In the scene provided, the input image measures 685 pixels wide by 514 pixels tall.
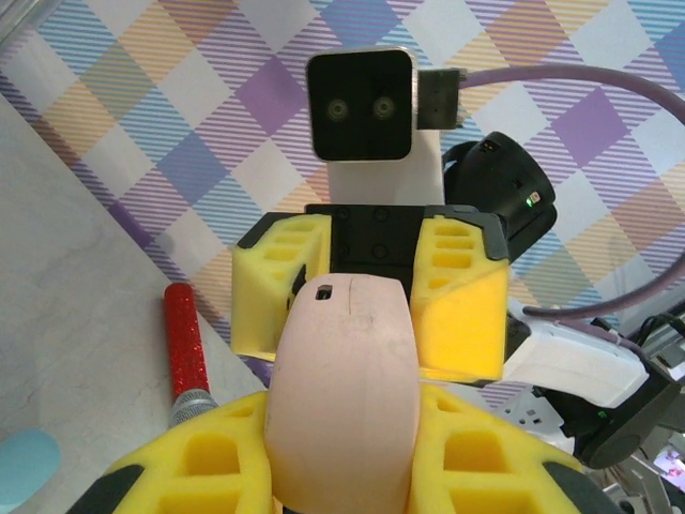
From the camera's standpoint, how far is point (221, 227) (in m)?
0.706

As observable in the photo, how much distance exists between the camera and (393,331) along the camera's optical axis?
0.250 feet

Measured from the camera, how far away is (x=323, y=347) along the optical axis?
2.85 inches

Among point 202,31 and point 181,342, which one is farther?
point 202,31

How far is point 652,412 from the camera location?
38.1 cm

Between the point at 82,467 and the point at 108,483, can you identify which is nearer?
the point at 108,483

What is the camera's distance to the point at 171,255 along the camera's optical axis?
718 mm

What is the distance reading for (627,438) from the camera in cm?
39.4

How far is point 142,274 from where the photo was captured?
0.594m

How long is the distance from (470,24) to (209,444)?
2.332ft

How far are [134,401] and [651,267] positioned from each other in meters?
0.793

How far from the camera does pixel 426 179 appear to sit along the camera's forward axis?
0.183 meters

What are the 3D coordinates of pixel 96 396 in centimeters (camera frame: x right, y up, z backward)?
(-22.9, -13.2, -39.9)

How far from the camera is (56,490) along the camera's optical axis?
315 millimetres

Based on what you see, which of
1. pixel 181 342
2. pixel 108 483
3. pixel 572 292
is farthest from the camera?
pixel 572 292

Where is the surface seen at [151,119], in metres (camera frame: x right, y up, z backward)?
(-0.298, 0.224, -0.673)

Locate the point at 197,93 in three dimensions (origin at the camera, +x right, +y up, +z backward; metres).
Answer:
(-0.220, 0.261, -0.662)

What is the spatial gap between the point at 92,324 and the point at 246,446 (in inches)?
18.25

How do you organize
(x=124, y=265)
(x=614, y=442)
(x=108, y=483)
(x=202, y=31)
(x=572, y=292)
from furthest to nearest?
(x=572, y=292)
(x=202, y=31)
(x=124, y=265)
(x=614, y=442)
(x=108, y=483)

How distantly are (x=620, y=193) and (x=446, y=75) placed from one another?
66.1 cm

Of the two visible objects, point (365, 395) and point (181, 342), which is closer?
point (365, 395)

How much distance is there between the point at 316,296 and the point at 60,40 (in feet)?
2.584

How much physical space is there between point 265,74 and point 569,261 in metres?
0.581
